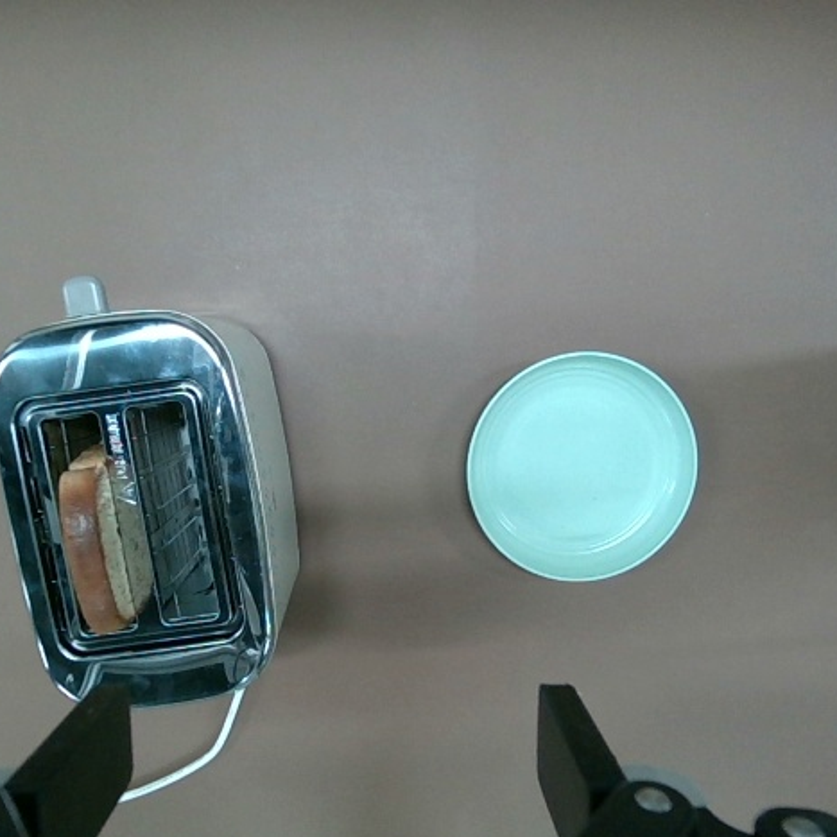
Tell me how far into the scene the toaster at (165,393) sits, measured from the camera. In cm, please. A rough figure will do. About 41 cm
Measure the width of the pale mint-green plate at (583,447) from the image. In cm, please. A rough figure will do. About 20 cm
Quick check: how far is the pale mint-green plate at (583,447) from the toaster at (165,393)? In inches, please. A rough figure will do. About 14 in
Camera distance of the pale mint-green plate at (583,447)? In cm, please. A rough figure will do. About 60 cm
